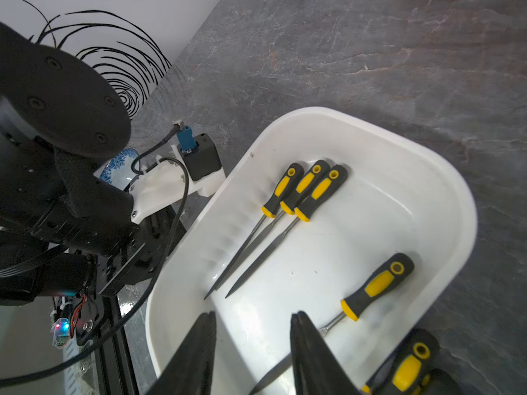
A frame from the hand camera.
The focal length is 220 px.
Question: The white rounded plastic storage box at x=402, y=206 vs. the black-and-yellow-handled file at x=395, y=269 — which is nearer the gripper?
Answer: black-and-yellow-handled file

